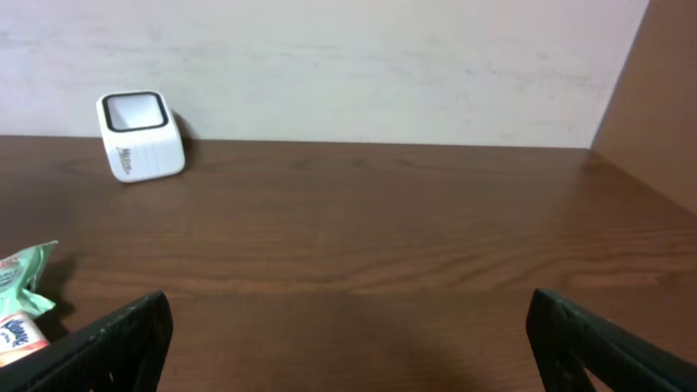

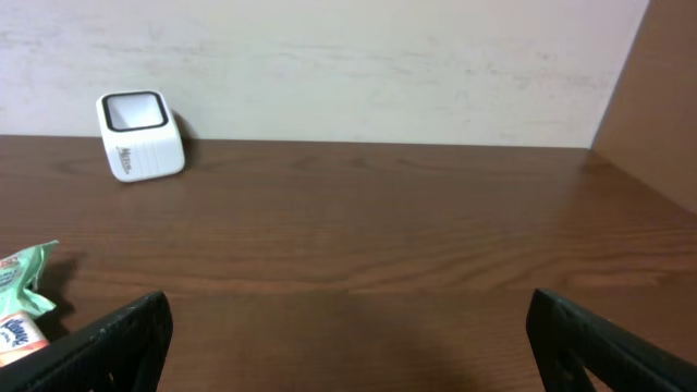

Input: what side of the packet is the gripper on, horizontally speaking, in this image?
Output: Right.
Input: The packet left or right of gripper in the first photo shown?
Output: Left.
